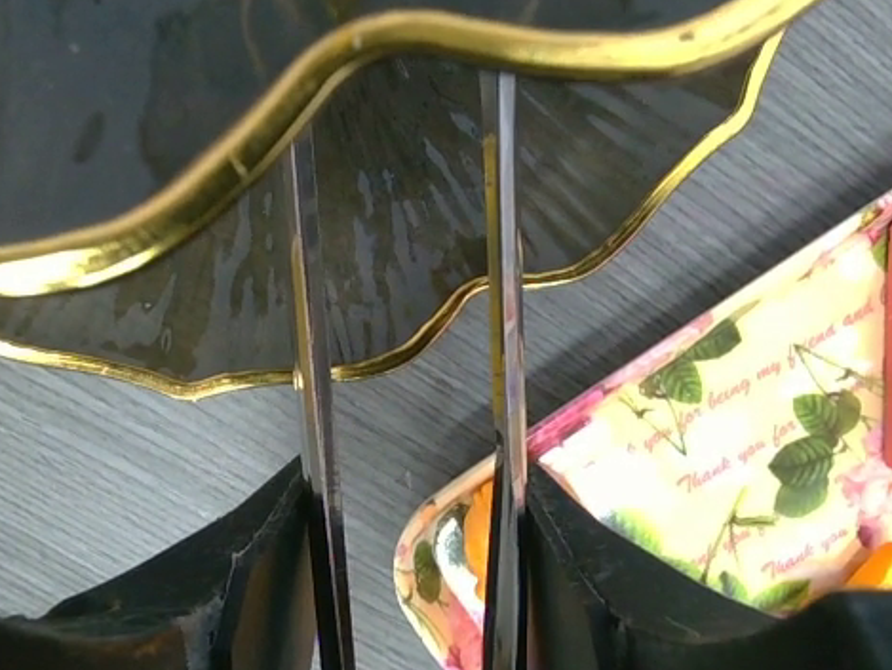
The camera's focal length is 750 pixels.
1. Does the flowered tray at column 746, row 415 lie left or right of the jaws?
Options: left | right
right
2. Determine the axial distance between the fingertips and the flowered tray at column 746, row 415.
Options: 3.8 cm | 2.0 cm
3.8 cm
